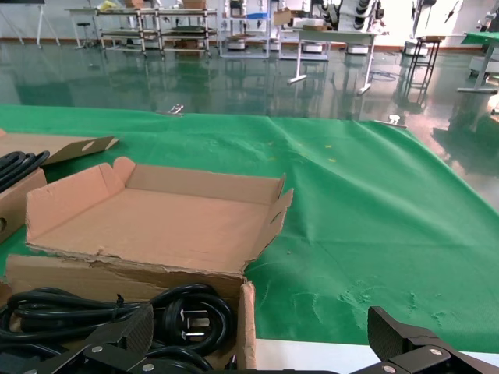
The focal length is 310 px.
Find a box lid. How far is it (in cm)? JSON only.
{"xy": [170, 217], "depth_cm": 37.3}
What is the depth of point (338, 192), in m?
0.45
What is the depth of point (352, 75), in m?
3.75
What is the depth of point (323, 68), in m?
4.02
